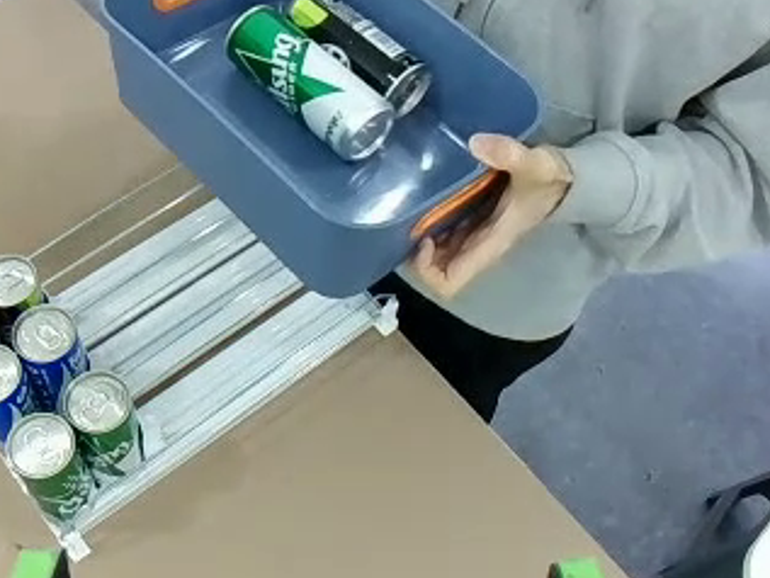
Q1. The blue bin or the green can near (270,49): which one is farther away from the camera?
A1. the green can

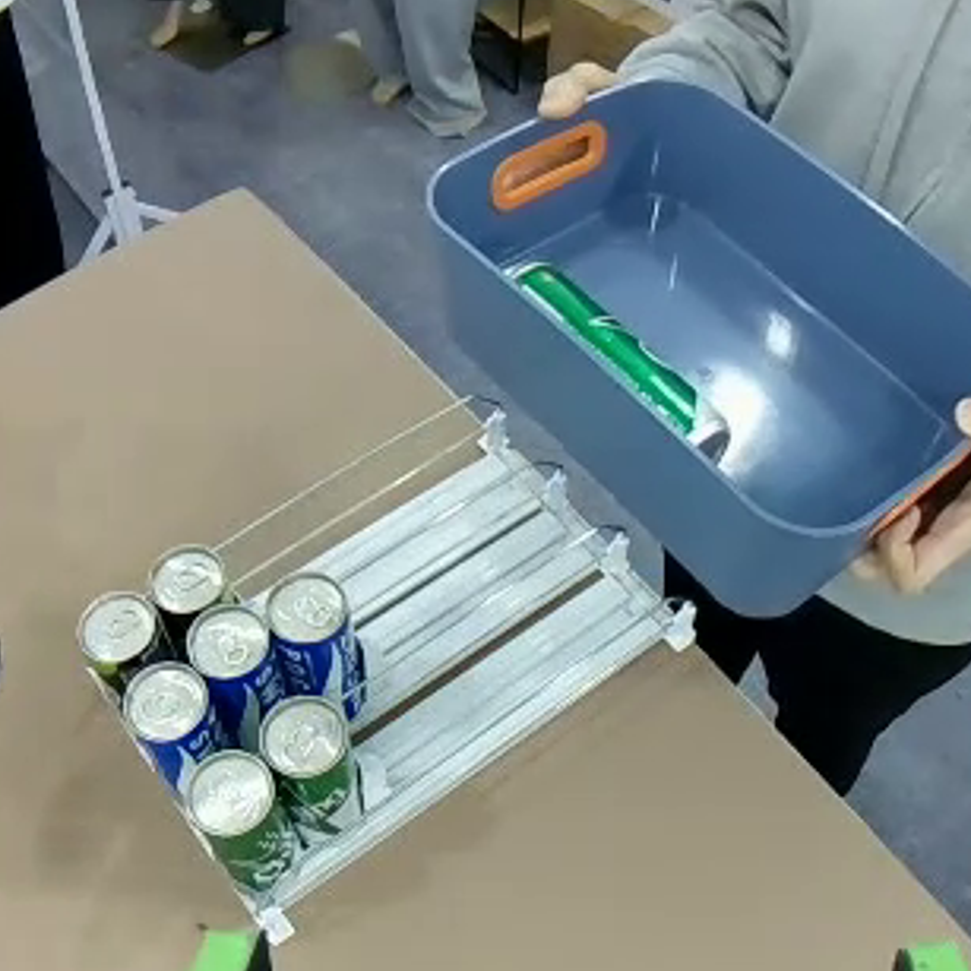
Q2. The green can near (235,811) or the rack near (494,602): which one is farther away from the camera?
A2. the rack

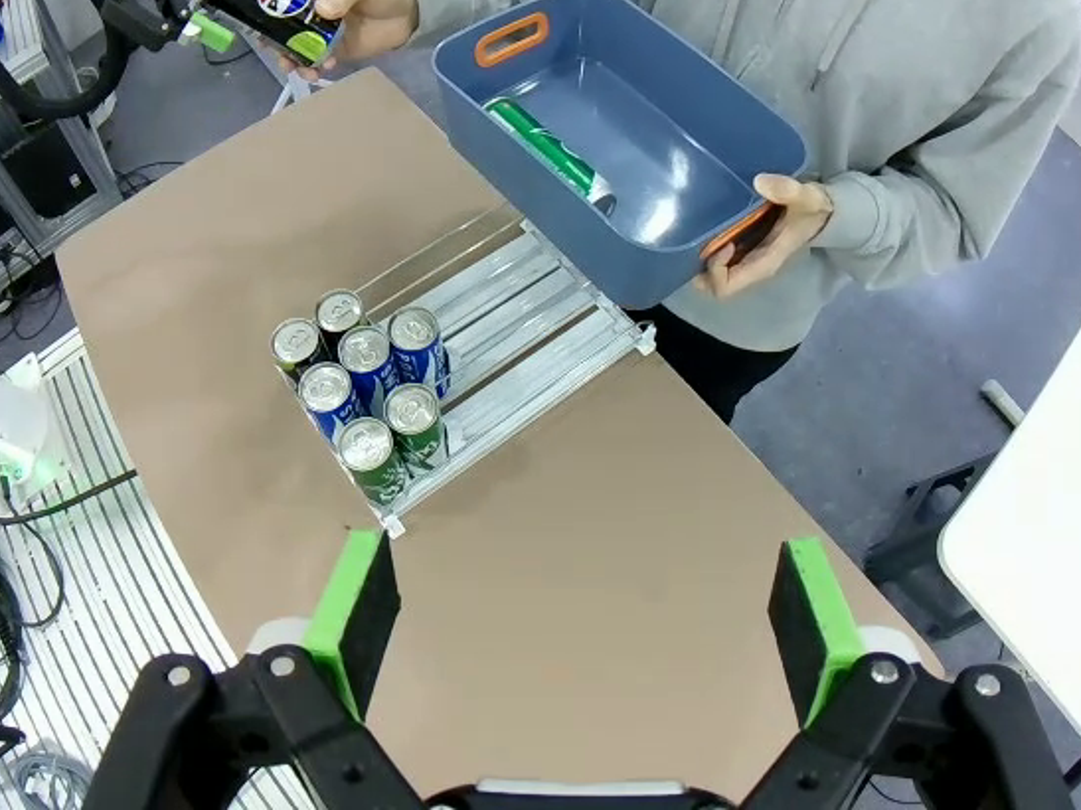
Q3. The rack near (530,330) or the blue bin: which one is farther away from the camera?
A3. the rack

